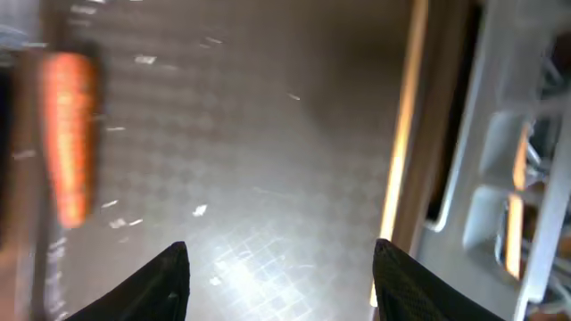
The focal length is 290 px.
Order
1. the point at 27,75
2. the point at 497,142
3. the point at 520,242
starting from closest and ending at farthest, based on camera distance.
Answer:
1. the point at 497,142
2. the point at 520,242
3. the point at 27,75

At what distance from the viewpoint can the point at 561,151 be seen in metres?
0.111

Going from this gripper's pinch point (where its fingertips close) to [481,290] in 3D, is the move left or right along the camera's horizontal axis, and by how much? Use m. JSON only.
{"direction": "right", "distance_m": 0.096}

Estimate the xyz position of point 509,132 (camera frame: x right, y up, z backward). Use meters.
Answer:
(0.117, 0.014, -0.148)

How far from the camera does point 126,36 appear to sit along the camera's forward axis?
0.225 metres

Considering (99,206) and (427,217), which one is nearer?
(427,217)

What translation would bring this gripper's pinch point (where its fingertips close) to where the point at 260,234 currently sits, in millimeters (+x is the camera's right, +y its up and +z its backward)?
(-17, -24, -130)

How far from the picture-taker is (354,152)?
21.2 centimetres

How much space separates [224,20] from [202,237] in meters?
0.168

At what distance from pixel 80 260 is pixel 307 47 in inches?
10.11

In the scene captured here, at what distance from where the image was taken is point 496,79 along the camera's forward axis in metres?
0.154

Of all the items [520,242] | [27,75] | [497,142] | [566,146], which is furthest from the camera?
[27,75]

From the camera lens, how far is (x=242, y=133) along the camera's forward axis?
0.220 metres

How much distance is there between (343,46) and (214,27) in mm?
97

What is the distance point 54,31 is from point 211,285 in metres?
0.241

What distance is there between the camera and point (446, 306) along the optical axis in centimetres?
6.0

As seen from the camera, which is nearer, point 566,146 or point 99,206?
point 566,146

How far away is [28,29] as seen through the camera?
22.7cm

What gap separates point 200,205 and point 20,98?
17.8 centimetres

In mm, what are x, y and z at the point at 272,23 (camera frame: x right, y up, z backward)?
(-7, 99, -211)

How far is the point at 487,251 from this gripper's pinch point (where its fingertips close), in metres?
0.117

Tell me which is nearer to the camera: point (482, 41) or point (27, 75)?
point (482, 41)

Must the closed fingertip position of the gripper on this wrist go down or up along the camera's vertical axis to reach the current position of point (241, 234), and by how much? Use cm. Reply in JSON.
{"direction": "down", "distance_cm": 2.4}

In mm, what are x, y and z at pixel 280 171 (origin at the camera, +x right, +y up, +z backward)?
(-2, -10, -220)

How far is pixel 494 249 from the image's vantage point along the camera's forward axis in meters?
0.144

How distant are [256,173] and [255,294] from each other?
0.320 ft

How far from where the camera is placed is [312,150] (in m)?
0.215
